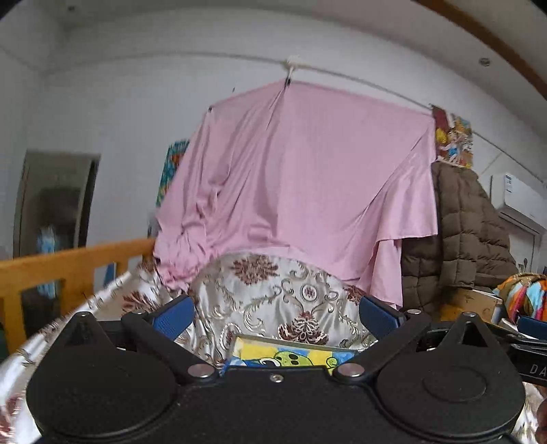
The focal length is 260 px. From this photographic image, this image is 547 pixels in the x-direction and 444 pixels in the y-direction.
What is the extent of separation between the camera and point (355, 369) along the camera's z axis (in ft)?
0.199

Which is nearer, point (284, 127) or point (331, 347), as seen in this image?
point (331, 347)

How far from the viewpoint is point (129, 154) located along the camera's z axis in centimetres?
123.8

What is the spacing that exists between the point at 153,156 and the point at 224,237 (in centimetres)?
63.5

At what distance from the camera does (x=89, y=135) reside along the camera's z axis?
1214mm

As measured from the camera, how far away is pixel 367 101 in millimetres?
1246

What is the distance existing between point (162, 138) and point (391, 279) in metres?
1.320

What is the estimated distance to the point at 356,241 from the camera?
117.5 centimetres

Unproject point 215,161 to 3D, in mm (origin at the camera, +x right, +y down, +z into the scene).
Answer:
(-306, -371, 1205)

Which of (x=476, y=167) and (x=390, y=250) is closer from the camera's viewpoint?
(x=390, y=250)

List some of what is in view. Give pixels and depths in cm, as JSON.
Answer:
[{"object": "pink sheet", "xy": [301, 191], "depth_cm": 119.1}]

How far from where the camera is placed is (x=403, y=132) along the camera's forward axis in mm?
1222

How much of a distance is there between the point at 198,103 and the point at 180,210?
0.618m

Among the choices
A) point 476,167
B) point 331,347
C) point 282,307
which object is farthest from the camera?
point 476,167

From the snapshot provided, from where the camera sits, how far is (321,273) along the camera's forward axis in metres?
0.905

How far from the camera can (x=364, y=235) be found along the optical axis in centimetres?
115.4

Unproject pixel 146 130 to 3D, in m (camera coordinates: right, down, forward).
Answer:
(-0.742, -0.605, 1.234)

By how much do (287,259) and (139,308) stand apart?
547 mm
